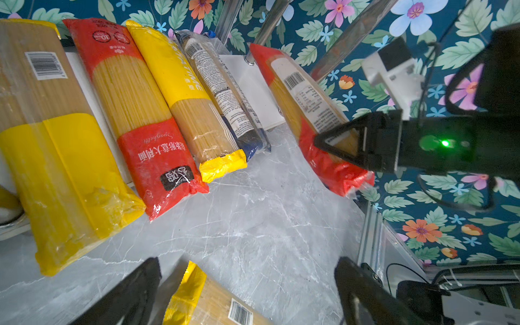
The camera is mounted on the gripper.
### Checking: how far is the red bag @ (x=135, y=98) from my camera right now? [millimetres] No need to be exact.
236

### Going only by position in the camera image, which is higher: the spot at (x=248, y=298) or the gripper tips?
The gripper tips.

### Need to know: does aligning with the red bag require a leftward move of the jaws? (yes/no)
Yes.

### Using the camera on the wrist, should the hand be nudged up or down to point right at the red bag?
up

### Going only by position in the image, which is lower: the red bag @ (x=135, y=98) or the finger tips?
The finger tips.

